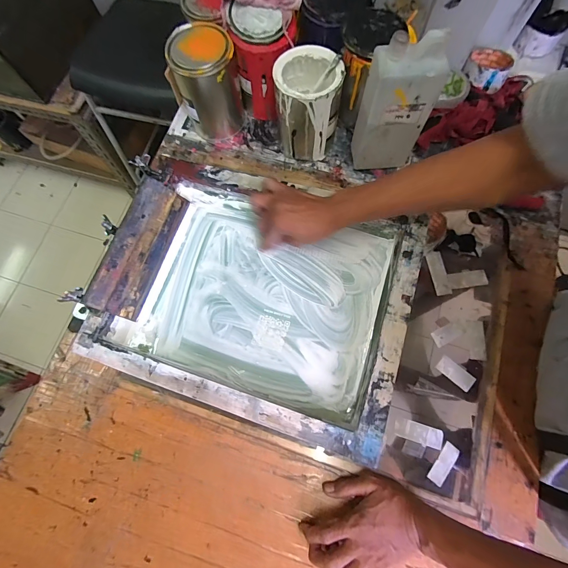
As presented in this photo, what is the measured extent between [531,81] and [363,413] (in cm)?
71.8

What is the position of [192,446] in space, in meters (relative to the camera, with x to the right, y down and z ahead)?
(-0.136, 0.242, 0.469)

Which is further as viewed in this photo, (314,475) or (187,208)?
(187,208)

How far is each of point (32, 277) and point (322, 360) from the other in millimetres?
1478

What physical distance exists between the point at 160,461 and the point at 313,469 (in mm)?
225

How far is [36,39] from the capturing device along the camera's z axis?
0.833 m

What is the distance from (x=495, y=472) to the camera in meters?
0.446

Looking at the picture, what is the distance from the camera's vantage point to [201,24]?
0.515 m

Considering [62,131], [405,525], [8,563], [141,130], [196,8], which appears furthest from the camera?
[62,131]

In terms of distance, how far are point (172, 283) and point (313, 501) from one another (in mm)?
394

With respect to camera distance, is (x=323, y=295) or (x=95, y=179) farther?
(x=95, y=179)

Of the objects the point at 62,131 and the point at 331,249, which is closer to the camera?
the point at 331,249

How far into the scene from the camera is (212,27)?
511 millimetres

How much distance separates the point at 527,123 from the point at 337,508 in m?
0.511

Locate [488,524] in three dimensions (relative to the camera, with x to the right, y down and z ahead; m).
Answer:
(0.275, 0.324, 0.426)

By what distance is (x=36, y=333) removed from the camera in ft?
4.228

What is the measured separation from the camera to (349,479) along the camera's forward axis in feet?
1.449

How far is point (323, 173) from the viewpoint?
1.962 feet

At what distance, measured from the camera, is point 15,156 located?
135.0cm

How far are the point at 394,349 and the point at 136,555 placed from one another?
1.485 ft

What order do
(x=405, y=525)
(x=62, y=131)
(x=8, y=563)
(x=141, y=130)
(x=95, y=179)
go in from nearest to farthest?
(x=405, y=525) < (x=8, y=563) < (x=141, y=130) < (x=62, y=131) < (x=95, y=179)

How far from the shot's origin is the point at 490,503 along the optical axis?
43.3cm

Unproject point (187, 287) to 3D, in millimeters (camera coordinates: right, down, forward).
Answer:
(-163, 6, 532)
